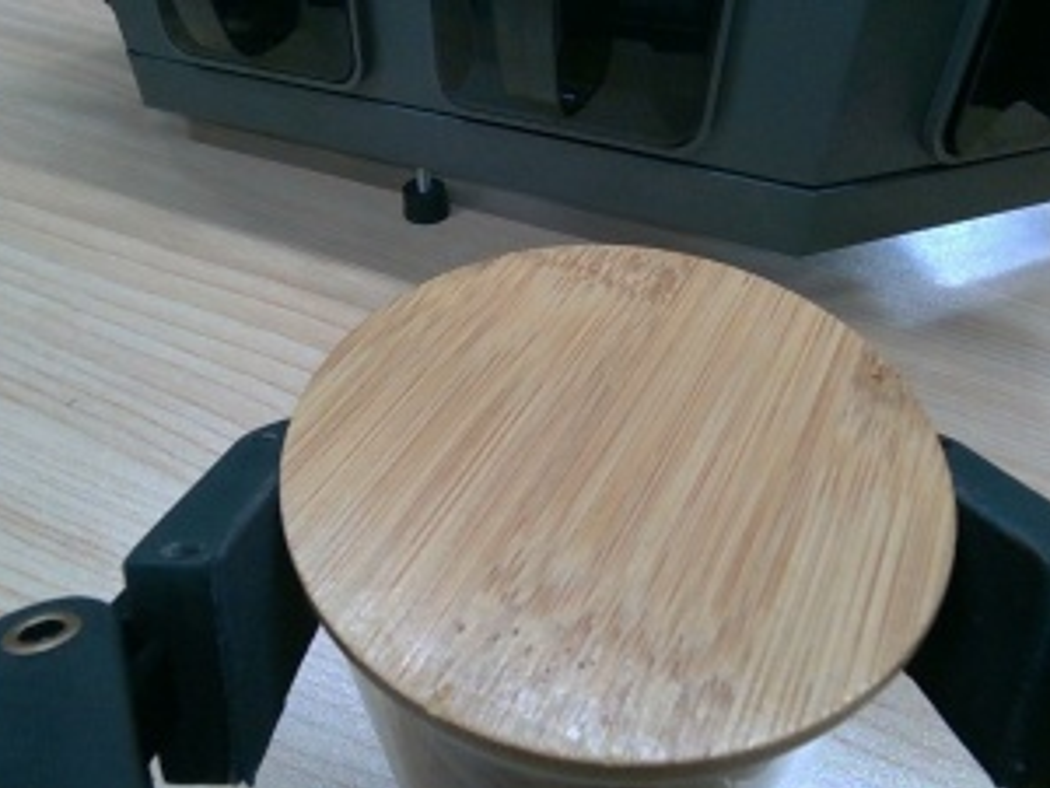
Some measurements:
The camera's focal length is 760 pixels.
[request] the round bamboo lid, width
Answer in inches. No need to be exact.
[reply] 2 inches
